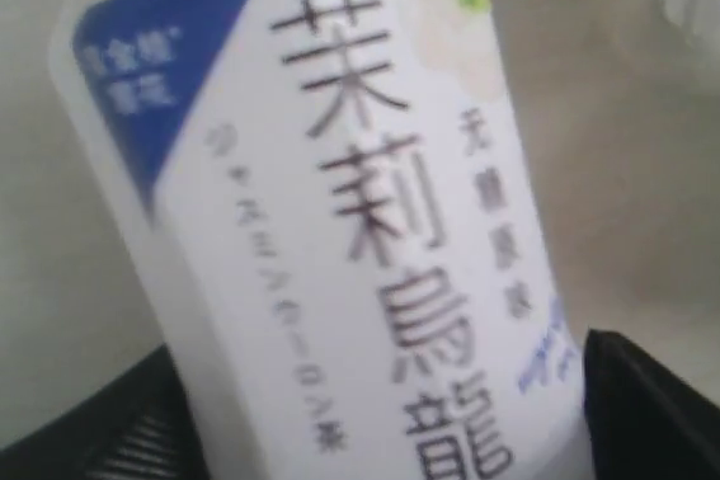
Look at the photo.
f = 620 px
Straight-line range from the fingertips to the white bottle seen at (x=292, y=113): 7.0cm.
